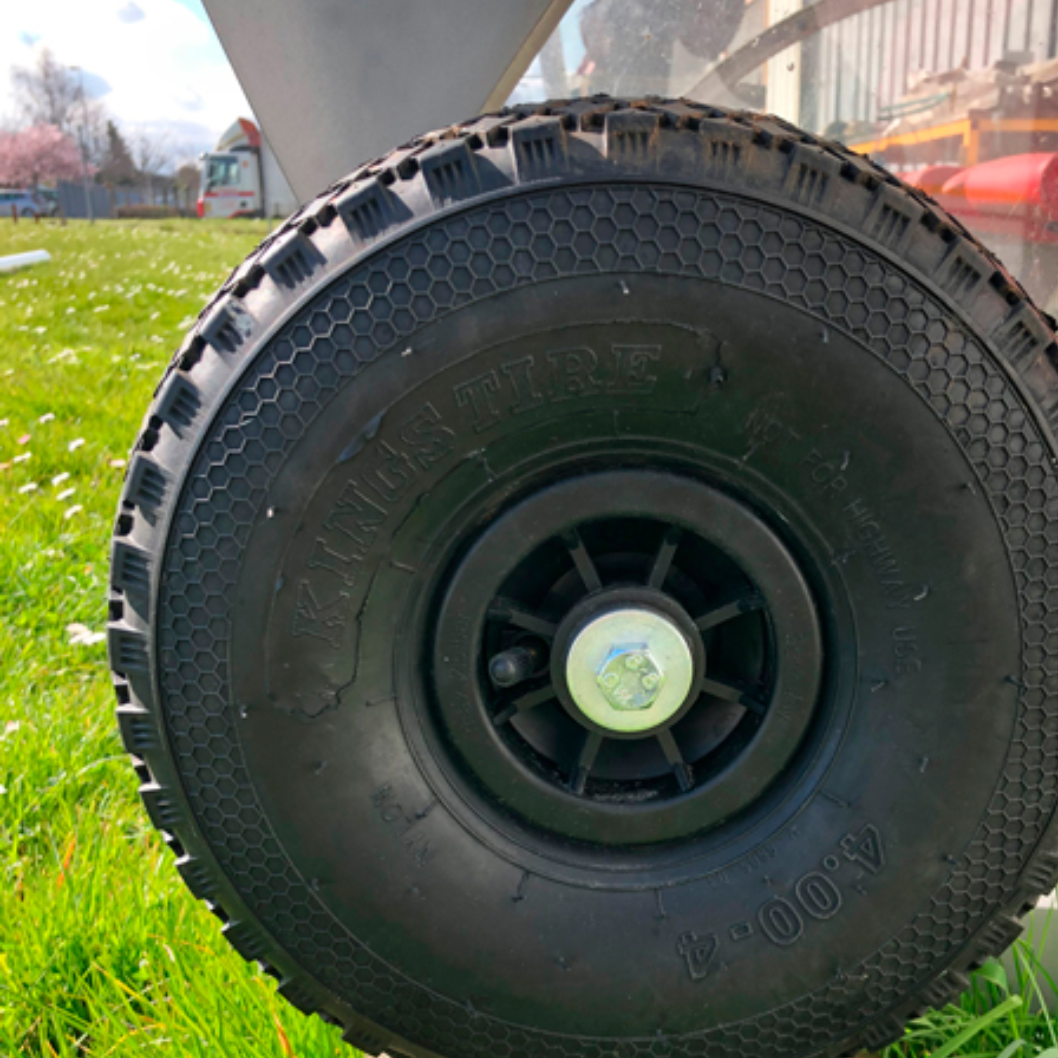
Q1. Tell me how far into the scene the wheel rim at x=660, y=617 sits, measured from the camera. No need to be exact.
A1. Somewhere near 43 centimetres.

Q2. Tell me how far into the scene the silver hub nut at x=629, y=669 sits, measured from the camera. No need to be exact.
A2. Somewhere near 43 centimetres.

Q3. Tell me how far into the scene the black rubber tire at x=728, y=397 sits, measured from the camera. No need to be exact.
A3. Somewhere near 41 centimetres.

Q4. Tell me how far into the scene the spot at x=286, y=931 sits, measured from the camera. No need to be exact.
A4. Somewhere near 43 centimetres.

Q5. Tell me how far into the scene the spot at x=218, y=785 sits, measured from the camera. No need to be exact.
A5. Somewhere near 42 centimetres.

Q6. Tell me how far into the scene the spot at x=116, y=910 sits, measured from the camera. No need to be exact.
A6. Somewhere near 63 centimetres.

